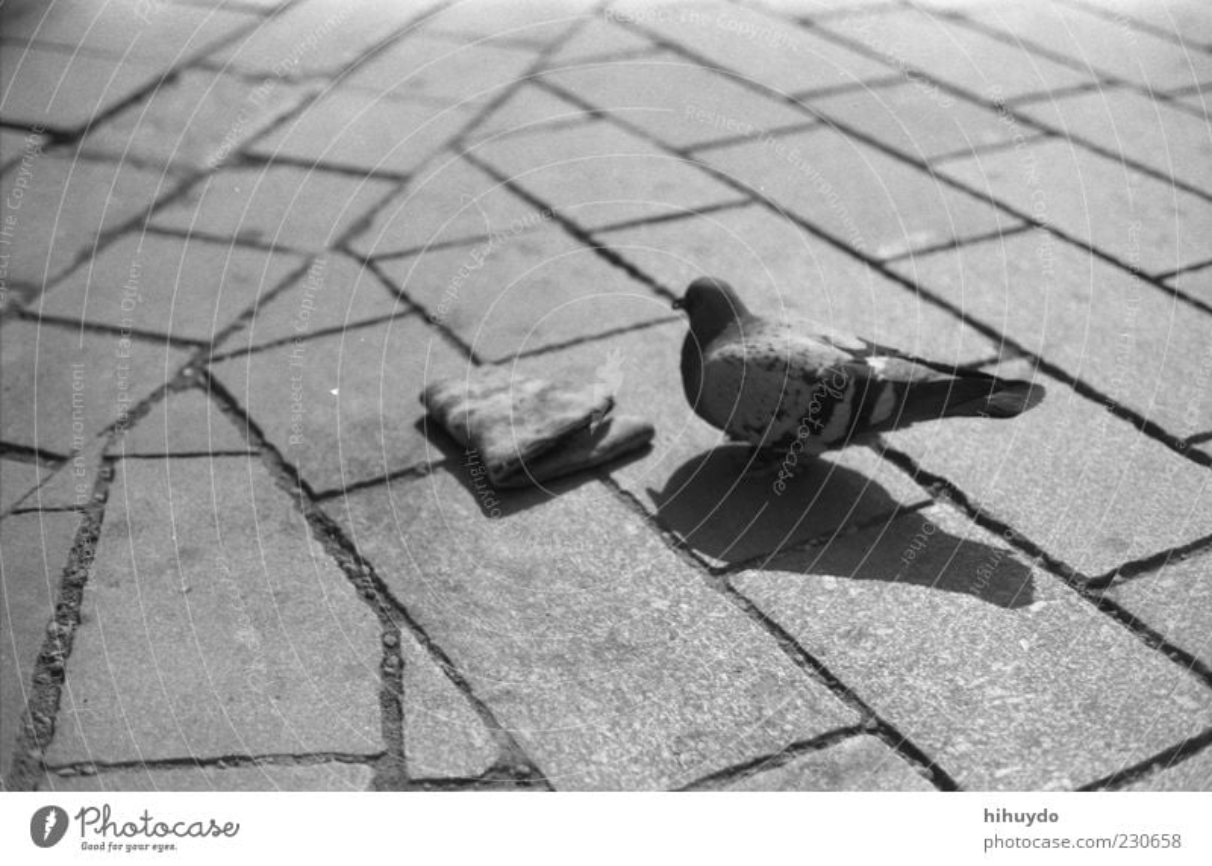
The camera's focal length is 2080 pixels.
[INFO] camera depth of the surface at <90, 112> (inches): 85.5
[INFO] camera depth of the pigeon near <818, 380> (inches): 64.0
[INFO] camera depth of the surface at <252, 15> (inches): 87.1
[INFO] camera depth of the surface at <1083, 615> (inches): 62.1
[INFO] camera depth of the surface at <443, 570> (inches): 64.5
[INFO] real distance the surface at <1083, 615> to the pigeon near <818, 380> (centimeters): 27.1
